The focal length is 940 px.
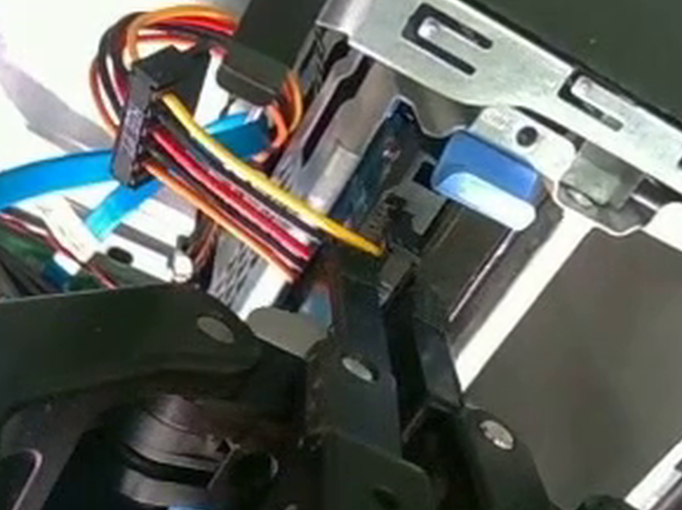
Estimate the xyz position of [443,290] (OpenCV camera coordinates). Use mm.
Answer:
(18, 7, 169)

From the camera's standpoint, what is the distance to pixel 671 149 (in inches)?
5.49

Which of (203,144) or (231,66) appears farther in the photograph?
(203,144)

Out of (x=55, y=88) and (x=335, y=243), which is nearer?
(x=335, y=243)

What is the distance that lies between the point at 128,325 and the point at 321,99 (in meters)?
0.106

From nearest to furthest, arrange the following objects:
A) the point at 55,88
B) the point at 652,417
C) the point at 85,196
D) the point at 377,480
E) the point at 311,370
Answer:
the point at 377,480
the point at 311,370
the point at 652,417
the point at 85,196
the point at 55,88

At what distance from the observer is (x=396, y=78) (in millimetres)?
159

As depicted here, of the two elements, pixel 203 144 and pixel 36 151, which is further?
pixel 36 151

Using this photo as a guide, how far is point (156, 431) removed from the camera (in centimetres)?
10.5

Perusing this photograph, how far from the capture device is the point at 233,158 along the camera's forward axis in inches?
5.92

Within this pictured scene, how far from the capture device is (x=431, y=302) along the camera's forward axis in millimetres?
152

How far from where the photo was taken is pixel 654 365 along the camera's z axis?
201 mm

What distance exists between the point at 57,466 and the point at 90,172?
10.1 cm

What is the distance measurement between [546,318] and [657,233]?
0.122 meters

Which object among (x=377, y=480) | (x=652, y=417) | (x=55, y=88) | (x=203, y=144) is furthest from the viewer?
(x=55, y=88)

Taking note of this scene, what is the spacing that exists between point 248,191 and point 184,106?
1.7 centimetres

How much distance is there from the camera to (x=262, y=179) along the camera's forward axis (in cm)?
15.0

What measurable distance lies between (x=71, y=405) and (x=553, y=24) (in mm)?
78

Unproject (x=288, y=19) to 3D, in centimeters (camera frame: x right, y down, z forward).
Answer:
(-0.7, -3.1, 12.8)

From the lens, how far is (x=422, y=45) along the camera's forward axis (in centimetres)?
13.1

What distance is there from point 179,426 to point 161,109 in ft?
0.206

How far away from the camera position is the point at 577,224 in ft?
0.528

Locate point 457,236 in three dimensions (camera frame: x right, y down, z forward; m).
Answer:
(0.020, -0.003, 0.163)
